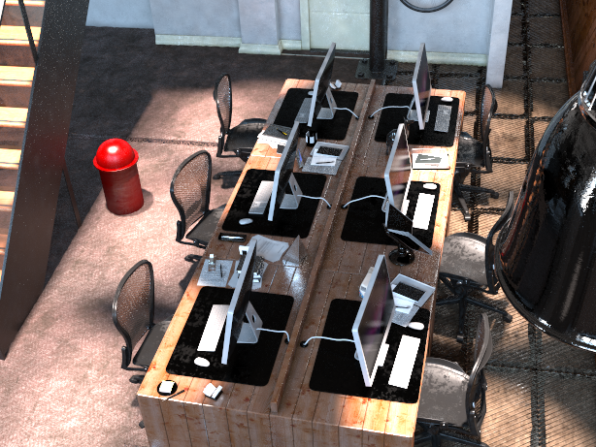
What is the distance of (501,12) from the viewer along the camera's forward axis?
9.11m

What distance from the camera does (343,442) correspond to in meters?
5.22

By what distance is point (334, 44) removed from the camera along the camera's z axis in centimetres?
784

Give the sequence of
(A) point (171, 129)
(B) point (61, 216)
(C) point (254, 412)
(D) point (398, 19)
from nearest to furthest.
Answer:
(C) point (254, 412), (B) point (61, 216), (A) point (171, 129), (D) point (398, 19)

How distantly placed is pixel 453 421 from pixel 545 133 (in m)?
4.29

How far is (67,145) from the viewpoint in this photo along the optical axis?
9.10 meters

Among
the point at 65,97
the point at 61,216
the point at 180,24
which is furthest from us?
the point at 180,24

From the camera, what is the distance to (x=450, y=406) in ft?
18.3

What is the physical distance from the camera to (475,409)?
18.0 ft

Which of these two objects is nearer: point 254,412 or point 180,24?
point 254,412

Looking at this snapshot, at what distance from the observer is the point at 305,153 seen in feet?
24.5

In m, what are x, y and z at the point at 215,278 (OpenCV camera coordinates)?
(-0.60, 0.40, 6.23)

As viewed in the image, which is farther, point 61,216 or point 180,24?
point 180,24

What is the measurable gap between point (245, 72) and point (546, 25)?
3821 mm

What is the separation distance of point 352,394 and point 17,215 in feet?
10.3

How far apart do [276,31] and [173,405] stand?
6.08m

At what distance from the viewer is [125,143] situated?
25.8 ft

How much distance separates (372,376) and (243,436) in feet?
3.00

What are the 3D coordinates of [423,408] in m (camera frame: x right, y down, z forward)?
(0.81, 1.20, 5.56)

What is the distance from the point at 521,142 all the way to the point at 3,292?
5.22 metres

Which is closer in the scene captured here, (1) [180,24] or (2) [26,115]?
(2) [26,115]

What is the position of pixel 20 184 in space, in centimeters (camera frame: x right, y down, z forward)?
(-219, -31, 680)

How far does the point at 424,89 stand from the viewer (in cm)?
766
